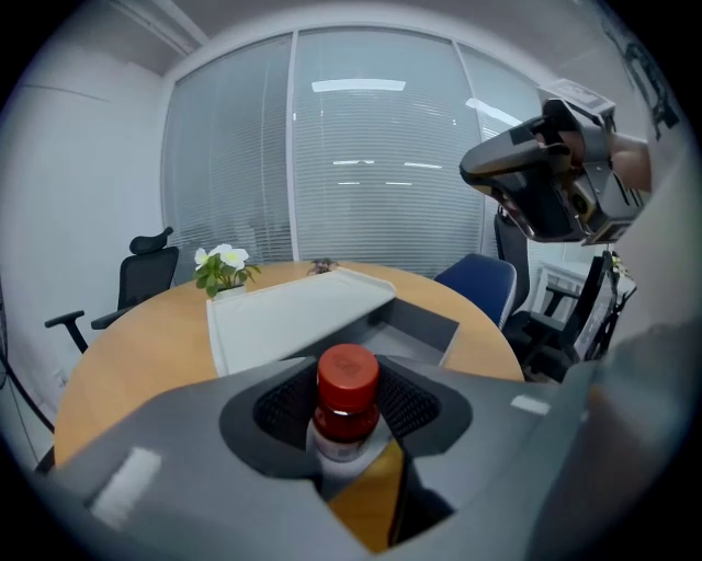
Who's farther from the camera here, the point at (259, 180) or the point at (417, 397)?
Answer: point at (259, 180)
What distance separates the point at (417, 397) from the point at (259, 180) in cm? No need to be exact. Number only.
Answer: 106
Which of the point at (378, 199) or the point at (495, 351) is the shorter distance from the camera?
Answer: point at (495, 351)
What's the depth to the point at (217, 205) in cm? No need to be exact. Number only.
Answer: 80
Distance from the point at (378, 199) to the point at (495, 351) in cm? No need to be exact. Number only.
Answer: 81
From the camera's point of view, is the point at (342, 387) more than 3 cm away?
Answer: Yes
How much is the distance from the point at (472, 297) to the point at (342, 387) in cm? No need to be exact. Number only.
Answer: 67
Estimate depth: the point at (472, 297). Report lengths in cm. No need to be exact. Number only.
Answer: 54
